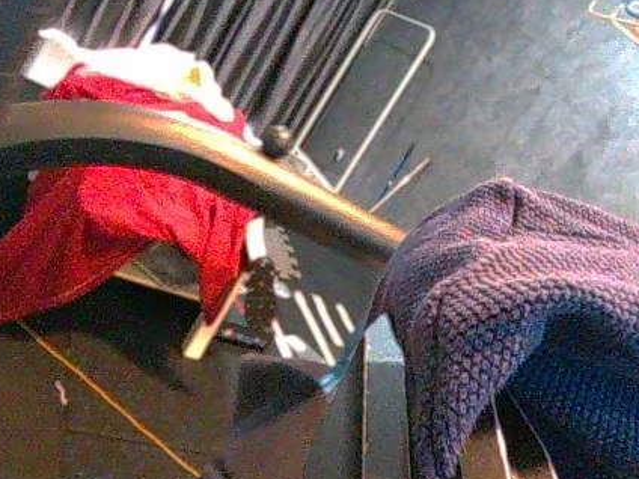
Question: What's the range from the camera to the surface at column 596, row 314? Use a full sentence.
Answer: The camera is separated from the surface at column 596, row 314 by 7.1 cm.

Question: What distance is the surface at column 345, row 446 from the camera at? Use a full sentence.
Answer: In camera coordinates, the surface at column 345, row 446 has a depth of 7.3 cm.

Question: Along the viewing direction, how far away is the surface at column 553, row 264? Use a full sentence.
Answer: Relative to the camera, the surface at column 553, row 264 sits at a depth of 7.8 cm.

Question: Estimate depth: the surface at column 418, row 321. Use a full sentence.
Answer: The camera sees the surface at column 418, row 321 at a depth of 7.7 cm.

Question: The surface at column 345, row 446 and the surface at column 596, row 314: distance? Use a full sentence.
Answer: Going straight from the surface at column 345, row 446 to the surface at column 596, row 314 covers 3.4 cm.

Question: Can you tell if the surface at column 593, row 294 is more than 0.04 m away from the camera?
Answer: Yes.

